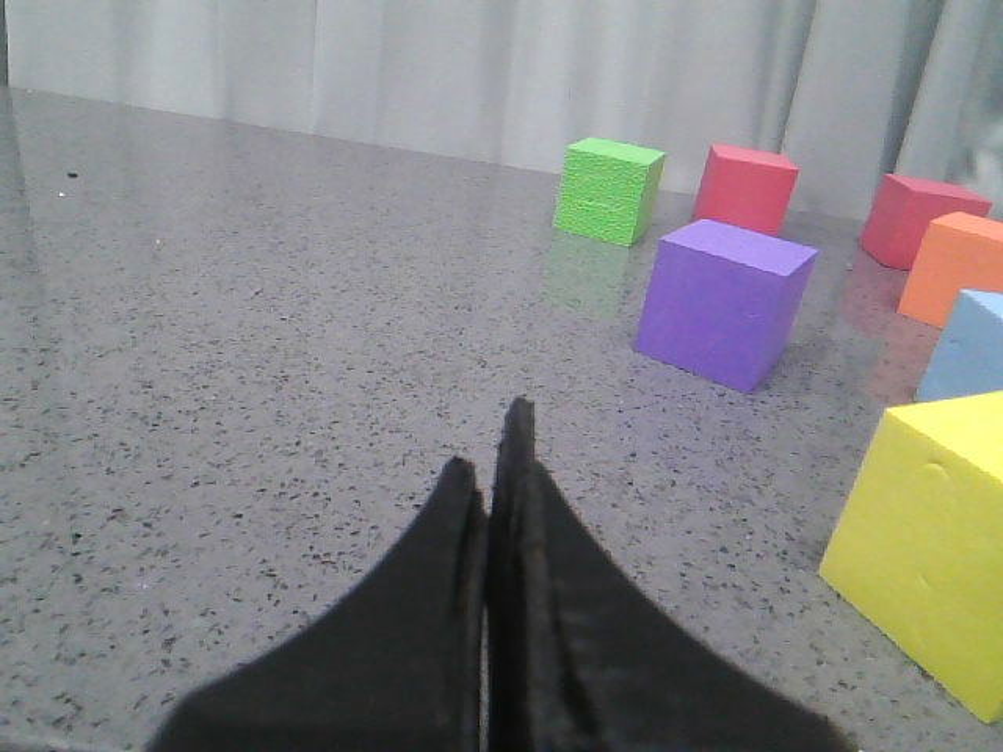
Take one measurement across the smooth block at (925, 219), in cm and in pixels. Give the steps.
Physical span ≈ 7.1 cm
Opposite edges: (907, 268), (940, 182)
Apparent span = √((940 − 907)² + (268 − 182)²) = 92 px
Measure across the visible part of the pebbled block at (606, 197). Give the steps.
Physical span ≈ 7.0 cm
Opposite edges: (597, 238), (618, 143)
Apparent span = √((618 − 597)² + (238 − 143)²) = 97 px
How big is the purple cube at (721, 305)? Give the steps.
Physical span ≈ 7.6 cm
Opposite edges: (702, 374), (743, 230)
Apparent span = √((743 − 702)² + (374 − 230)²) = 150 px
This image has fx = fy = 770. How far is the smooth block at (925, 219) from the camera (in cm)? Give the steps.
Distance from the camera = focal length × physical span / apparent span = 770 × 7.1 / 92 = 59.4 cm
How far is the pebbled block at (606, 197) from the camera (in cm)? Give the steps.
Distance from the camera = focal length × physical span / apparent span = 770 × 7.0 / 97 = 55.6 cm
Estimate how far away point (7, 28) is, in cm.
72.0
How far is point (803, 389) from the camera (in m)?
0.372
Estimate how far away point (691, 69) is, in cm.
69.6
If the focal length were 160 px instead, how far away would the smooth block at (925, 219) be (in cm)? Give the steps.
Distance from the camera = focal length × physical span / apparent span = 160 × 7.1 / 92 = 12.3 cm
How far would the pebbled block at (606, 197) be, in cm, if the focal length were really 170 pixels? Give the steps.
Distance from the camera = focal length × physical span / apparent span = 170 × 7.0 / 97 = 12.3 cm
